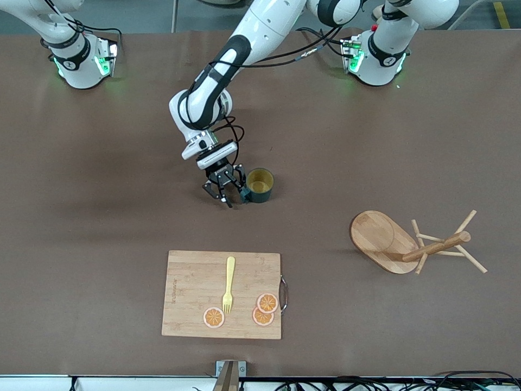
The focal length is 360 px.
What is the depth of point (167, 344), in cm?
98.9
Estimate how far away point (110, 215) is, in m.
1.124
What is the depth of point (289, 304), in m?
1.016
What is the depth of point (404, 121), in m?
1.222
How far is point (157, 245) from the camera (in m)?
1.087
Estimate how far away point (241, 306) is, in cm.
100.2
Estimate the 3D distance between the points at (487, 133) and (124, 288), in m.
1.286
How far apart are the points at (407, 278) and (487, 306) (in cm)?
22.1
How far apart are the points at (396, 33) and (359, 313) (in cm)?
83.4
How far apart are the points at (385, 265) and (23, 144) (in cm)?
122.1
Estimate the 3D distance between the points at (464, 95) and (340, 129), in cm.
47.0
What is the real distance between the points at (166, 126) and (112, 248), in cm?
44.9
